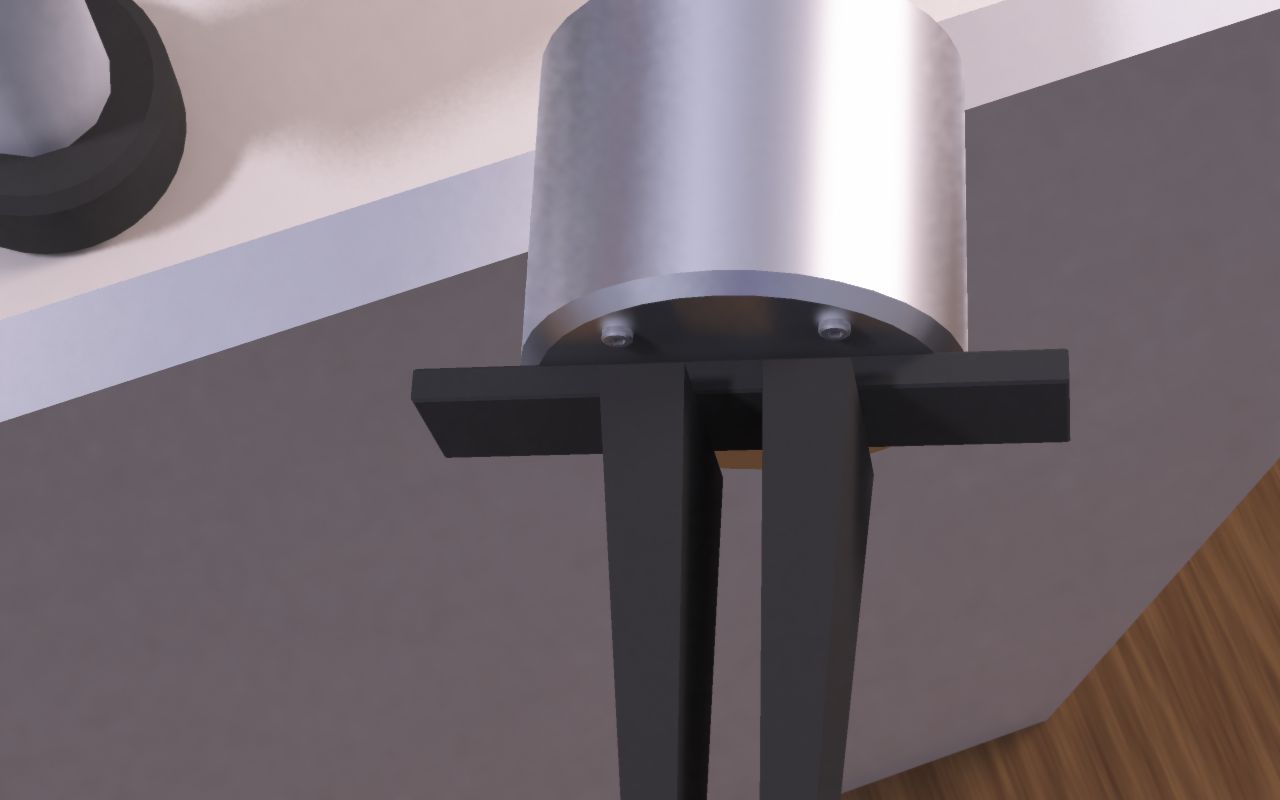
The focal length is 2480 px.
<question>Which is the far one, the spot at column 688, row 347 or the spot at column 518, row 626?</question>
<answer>The spot at column 518, row 626</answer>
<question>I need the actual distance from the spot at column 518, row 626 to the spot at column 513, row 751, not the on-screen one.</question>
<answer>196 millimeters</answer>
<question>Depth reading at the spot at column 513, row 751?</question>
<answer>951 millimeters</answer>
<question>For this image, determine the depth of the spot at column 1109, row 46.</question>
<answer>500 millimeters</answer>
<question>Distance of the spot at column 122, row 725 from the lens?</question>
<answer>711 millimeters</answer>
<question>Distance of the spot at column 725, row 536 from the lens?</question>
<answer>752 millimeters</answer>
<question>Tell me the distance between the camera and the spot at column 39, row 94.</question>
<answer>628 millimeters</answer>
